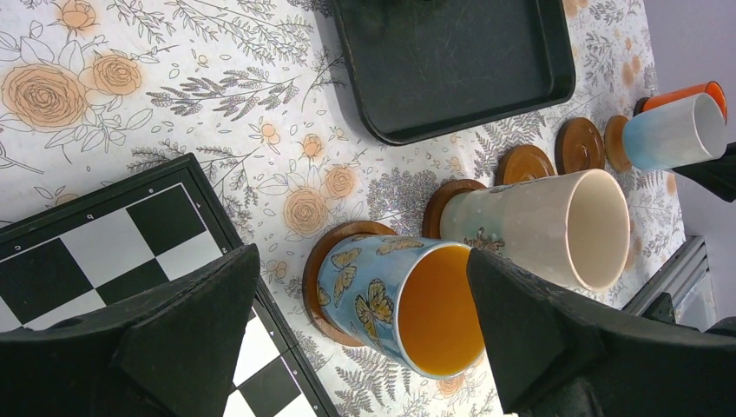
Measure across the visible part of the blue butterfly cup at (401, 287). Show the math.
True size ≈ 7.6 cm
Edge pixels: (398, 362), (404, 237)
Size in the image = √((404 − 398)² + (362 − 237)²) = 125 px
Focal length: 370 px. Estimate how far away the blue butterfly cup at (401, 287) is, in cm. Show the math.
Depth = focal length × true size / size in the image = 370 × 7.6 / 125 = 22.5 cm
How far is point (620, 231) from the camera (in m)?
0.301
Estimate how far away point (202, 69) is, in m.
0.271
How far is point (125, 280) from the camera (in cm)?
22.6
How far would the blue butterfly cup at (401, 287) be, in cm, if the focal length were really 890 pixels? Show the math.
Depth = focal length × true size / size in the image = 890 × 7.6 / 125 = 54.1 cm
